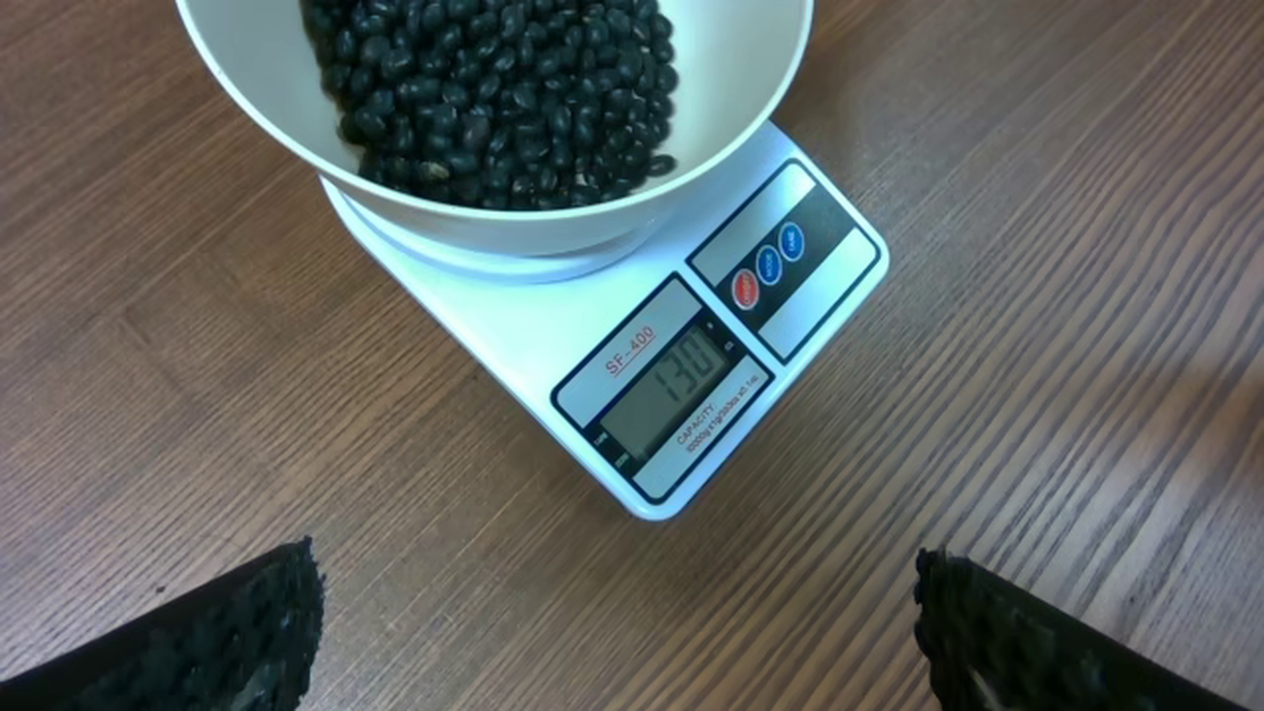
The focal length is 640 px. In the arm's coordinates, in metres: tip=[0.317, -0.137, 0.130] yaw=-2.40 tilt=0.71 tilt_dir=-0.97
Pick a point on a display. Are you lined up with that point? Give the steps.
Display: pixel (686, 372)
Going straight down, the gripper lands at: (583, 544)
Error right in the image ≈ 0.035 m
Error up in the image ≈ 0.062 m
Image right, in the arm's axes = (cos(yaw), sin(yaw)) = (cos(-2.40), sin(-2.40)) = (-0.737, -0.675)
Image up, in the arm's axes = (-sin(yaw), cos(yaw)) = (0.675, -0.737)
Move = error right × image right + error up × image up = 0.035 × (-0.737, -0.675) + 0.062 × (0.675, -0.737) = (0.016, -0.069) m
Goal = tip + move = (0.317, -0.137) + (0.016, -0.069) = (0.333, -0.206) m
Distance to move = √(0.016² + (-0.069)²) = 0.071 m
Lined up (within 0.02 m)? 0.071 ≥ 0.02, so no
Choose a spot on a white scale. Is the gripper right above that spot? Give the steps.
White scale: pixel (652, 348)
Going straight down, the gripper lands at: (583, 544)
Error right in the image ≈ 0.022 m
Error up in the image ≈ 0.070 m
Image right, in the arm's axes = (cos(yaw), sin(yaw)) = (cos(-2.40), sin(-2.40)) = (-0.737, -0.675)
Image up, in the arm's axes = (-sin(yaw), cos(yaw)) = (0.675, -0.737)
Move = error right × image right + error up × image up = 0.022 × (-0.737, -0.675) + 0.070 × (0.675, -0.737) = (0.031, -0.066) m
Goal = tip + move = (0.317, -0.137) + (0.031, -0.066) = (0.348, -0.203) m
Distance to move = √(0.031² + (-0.066)²) = 0.073 m
Lined up (within 0.02 m)? 0.073 ≥ 0.02, so no
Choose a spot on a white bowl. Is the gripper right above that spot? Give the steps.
White bowl: pixel (739, 38)
Going straight down, the gripper lands at: (583, 544)
Error right in the image ≈ 0.044 m
Error up in the image ≈ 0.165 m
Image right, in the arm's axes = (cos(yaw), sin(yaw)) = (cos(-2.40), sin(-2.40)) = (-0.737, -0.675)
Image up, in the arm's axes = (-sin(yaw), cos(yaw)) = (0.675, -0.737)
Move = error right × image right + error up × image up = 0.044 × (-0.737, -0.675) + 0.165 × (0.675, -0.737) = (0.079, -0.151) m
Goal = tip + move = (0.317, -0.137) + (0.079, -0.151) = (0.396, -0.288) m
Distance to move = √(0.079² + (-0.151)²) = 0.170 m
Lined up (within 0.02 m)? 0.170 ≥ 0.02, so no
